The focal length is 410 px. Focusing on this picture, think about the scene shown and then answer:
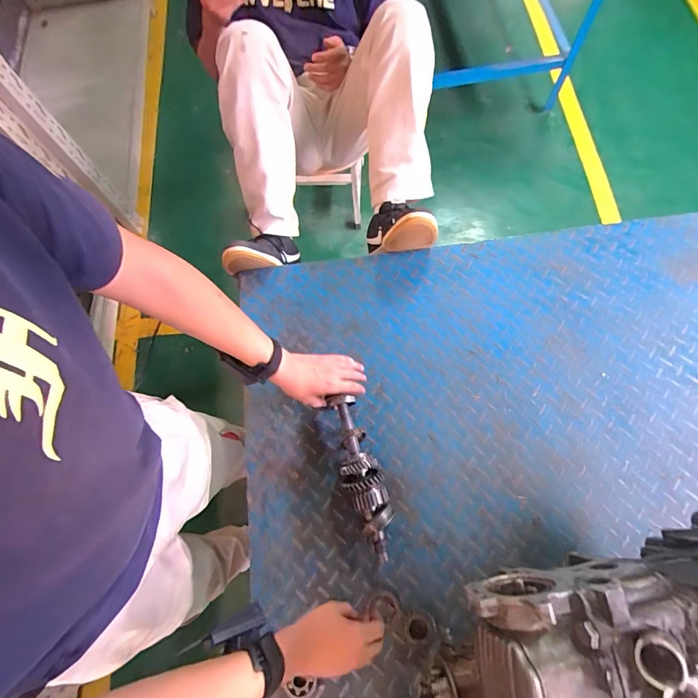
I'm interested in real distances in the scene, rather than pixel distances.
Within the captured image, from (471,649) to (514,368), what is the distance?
0.475 meters

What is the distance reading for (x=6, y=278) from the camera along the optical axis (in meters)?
0.272

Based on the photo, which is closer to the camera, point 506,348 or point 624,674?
point 624,674

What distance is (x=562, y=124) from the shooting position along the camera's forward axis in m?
1.894

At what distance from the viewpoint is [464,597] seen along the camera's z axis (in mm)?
682

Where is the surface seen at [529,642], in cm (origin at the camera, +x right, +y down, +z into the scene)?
(16.6, 27.0, 37.7)

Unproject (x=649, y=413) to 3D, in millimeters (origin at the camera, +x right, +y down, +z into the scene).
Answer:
(561, 121, 764)

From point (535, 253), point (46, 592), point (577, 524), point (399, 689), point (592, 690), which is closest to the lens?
point (46, 592)

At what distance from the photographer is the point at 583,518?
0.720m

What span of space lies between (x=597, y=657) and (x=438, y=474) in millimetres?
394

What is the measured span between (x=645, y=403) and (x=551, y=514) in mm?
279

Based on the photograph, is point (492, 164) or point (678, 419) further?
point (492, 164)

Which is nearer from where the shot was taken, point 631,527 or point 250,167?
point 631,527

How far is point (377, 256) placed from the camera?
2.943 ft

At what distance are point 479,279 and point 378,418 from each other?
1.201 ft

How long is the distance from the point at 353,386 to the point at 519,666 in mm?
433

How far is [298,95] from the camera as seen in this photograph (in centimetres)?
108.2

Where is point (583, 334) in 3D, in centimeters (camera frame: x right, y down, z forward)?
(47.1, -3.0, 82.1)

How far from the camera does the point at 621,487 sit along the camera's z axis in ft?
2.402

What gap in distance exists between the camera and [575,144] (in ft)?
6.135

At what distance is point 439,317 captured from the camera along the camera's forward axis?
84.7 cm

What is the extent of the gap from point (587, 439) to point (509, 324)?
0.845 feet

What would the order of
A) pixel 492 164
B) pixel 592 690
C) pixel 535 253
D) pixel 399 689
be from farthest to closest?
pixel 492 164 → pixel 535 253 → pixel 399 689 → pixel 592 690
